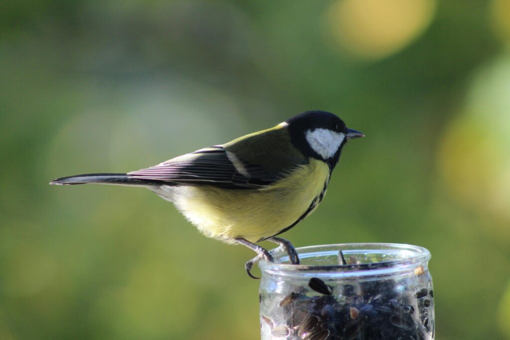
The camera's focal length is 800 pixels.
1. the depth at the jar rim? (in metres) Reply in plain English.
Around 0.295 m.
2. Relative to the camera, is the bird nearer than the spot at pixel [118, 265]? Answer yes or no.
Yes.
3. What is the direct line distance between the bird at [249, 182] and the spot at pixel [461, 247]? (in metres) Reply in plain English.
They're about 0.141 m apart.
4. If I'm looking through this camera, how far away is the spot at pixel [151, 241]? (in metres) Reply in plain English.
Approximately 0.472 m.
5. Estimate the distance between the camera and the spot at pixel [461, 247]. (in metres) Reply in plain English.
Estimated at 0.447 m.
